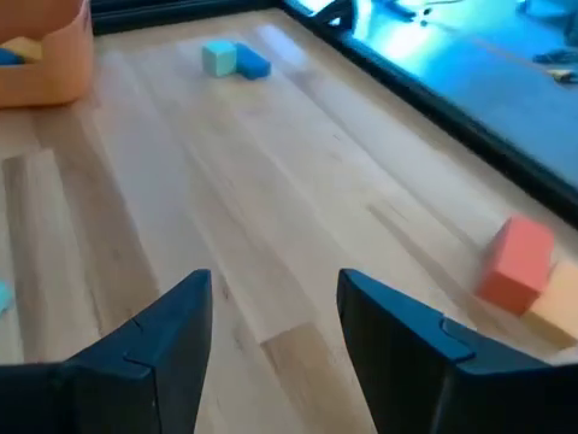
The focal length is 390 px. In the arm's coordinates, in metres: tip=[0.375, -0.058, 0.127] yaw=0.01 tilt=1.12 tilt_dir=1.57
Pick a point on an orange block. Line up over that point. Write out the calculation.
Orange block: pixel (515, 276)
Spot straight below the gripper: (257, 430)
Gap right in the picture ≈ 0.163 m
Gap up in the picture ≈ 0.081 m
Picture right, in the arm's axes = (cos(yaw), sin(yaw)) = (cos(0.01), sin(0.01)) = (1.000, 0.010)
Picture up, in the arm's axes = (-sin(yaw), cos(yaw)) = (-0.010, 1.000)
Move = gap right × picture right + gap up × picture up = 0.163 × (1.000, 0.010) + 0.081 × (-0.010, 1.000) = (0.162, 0.083) m
Goal = tip + move = (0.375, -0.058) + (0.162, 0.083) = (0.537, 0.025) m
Distance to move = √(0.162² + 0.083²) = 0.182 m
Lined up already (within 0.02 m)? 0.182 ≥ 0.02, so no
